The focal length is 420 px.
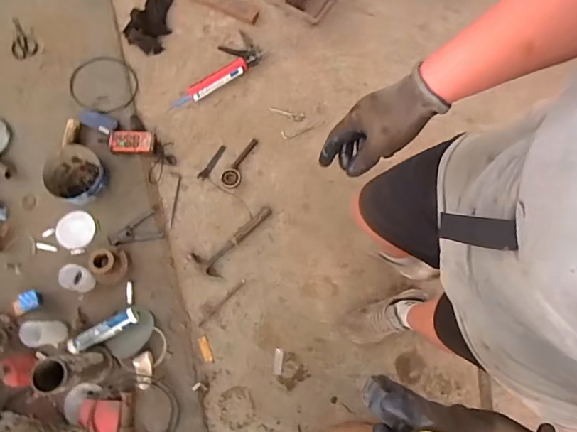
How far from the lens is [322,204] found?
4.955 feet

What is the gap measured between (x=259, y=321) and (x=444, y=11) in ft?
4.88

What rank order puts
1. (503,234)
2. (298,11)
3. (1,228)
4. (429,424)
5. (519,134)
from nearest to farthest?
(429,424), (503,234), (519,134), (1,228), (298,11)

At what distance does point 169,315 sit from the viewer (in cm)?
135.8

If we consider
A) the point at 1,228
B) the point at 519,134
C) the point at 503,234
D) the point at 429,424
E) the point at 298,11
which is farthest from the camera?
the point at 298,11

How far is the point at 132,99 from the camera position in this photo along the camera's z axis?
1.62m

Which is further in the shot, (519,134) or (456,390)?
(456,390)

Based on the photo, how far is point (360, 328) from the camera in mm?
1314

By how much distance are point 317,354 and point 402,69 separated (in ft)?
3.77

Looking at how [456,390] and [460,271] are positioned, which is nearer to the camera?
[460,271]

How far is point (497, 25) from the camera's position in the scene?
41.7cm

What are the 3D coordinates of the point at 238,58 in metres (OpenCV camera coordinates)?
(-0.195, -0.611, 1.636)

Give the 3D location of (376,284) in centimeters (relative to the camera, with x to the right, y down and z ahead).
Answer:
(29.5, 22.9, 140.8)

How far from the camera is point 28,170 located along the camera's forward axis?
60.43 inches

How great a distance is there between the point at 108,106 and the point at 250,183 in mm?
648

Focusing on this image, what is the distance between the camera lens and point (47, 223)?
4.783 ft

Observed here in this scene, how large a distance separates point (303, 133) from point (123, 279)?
31.96 inches

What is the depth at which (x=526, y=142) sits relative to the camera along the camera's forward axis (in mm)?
462

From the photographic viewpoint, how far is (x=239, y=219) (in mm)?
1473

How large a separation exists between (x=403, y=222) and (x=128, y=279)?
101.5cm

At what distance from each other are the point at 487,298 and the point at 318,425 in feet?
3.07

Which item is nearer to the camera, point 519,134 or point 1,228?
point 519,134

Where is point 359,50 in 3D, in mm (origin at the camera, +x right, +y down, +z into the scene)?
(287, -664, 1695)
